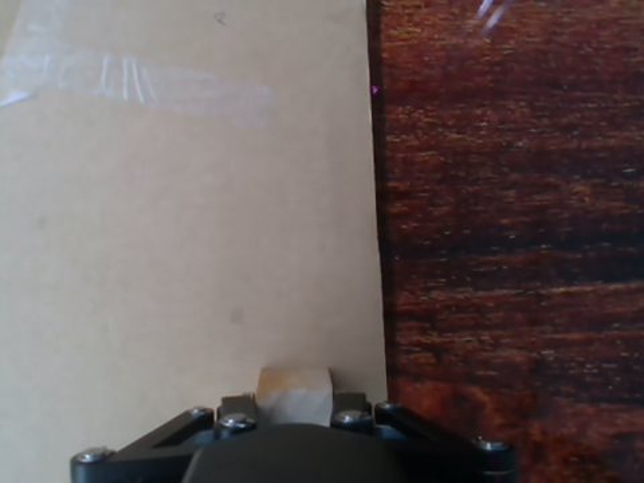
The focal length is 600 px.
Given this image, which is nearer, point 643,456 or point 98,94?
point 98,94

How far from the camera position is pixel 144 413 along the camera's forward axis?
26.2 cm

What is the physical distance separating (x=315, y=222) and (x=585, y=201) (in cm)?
12.0

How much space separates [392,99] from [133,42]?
0.115 meters

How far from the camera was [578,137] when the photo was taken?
274 millimetres

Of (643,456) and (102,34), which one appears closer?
(102,34)

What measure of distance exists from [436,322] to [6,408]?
0.627 ft

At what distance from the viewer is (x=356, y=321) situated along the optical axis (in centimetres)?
26.8

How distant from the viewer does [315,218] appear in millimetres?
265

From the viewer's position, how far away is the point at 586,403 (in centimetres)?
27.6

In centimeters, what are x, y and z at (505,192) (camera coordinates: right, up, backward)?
(8.1, 2.2, -27.1)

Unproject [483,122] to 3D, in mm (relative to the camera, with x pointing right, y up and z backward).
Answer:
(72, 53, -273)

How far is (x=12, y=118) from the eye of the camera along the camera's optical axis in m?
0.255

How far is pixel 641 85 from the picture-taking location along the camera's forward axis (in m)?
0.276

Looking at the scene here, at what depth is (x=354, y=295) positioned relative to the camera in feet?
0.876

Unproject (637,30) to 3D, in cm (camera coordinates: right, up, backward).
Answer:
(14.0, 9.4, -27.4)

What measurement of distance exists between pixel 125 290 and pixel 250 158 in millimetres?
78

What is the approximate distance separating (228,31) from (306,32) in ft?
0.110

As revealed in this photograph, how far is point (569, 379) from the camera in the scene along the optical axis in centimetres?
27.5

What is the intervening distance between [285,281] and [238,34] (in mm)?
109
